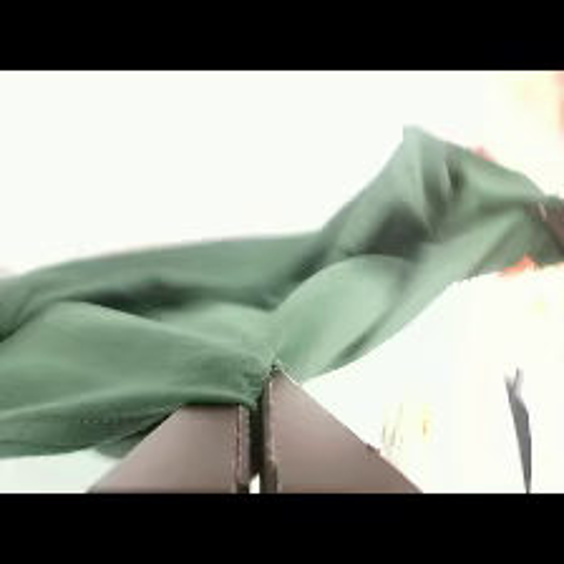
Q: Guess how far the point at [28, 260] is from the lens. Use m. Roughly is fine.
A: Roughly 0.38 m from the viewpoint.
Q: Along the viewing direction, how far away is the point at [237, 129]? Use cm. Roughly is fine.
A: Close to 55 cm.
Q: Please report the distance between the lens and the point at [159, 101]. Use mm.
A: Roughly 469 mm from the viewpoint.
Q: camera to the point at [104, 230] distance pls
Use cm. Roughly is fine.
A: Somewhere near 43 cm.
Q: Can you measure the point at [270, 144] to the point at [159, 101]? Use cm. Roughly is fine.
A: Straight line: 15 cm.
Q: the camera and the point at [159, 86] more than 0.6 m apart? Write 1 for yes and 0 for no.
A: 0
